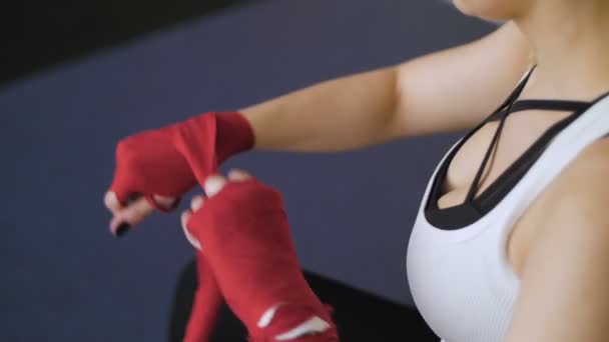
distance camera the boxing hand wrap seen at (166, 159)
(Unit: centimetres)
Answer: 107.9 cm
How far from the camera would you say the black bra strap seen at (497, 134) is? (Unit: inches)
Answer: 39.7 in
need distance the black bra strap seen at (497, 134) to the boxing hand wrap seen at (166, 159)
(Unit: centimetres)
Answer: 35.5 cm
